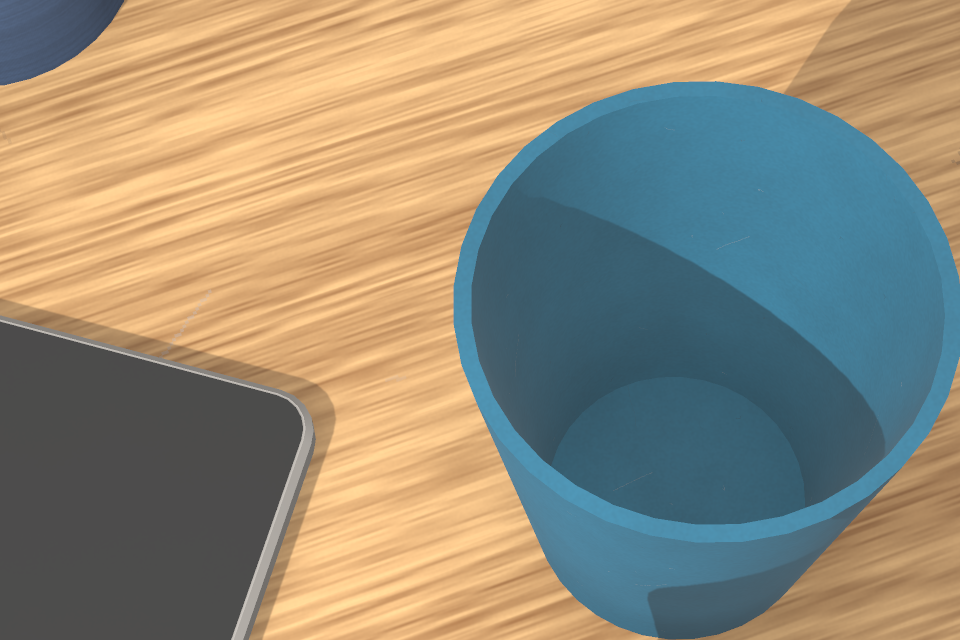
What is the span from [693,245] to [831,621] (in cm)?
8.5

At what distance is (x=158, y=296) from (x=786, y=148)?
0.157 m

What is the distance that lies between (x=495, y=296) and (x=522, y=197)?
0.73 inches

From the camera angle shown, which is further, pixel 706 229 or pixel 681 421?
pixel 681 421

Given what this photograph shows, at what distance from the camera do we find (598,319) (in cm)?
43.1

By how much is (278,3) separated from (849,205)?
6.87 inches

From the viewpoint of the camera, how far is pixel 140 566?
0.441 metres

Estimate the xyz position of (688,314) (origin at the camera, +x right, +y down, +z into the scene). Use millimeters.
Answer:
(42, -1, 438)

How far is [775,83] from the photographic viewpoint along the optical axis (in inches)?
19.40

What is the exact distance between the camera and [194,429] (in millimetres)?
453

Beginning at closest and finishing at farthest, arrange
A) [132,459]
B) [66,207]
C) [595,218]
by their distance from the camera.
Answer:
[595,218] < [132,459] < [66,207]

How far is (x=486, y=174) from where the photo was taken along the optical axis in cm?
48.5

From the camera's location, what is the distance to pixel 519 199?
0.376m

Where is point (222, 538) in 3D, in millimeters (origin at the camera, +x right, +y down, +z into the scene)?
(-53, 45, 443)

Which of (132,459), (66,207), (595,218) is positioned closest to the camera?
(595,218)

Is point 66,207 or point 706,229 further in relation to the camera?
point 66,207

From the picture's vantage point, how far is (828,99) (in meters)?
0.491

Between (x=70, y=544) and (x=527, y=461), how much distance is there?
0.437 feet

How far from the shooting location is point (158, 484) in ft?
1.470

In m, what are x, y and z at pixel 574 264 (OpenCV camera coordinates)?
(0.018, -0.011, 0.409)

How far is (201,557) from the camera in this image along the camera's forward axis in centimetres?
44.1

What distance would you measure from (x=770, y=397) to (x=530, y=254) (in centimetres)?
8.2

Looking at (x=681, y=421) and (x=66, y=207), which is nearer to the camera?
(x=681, y=421)
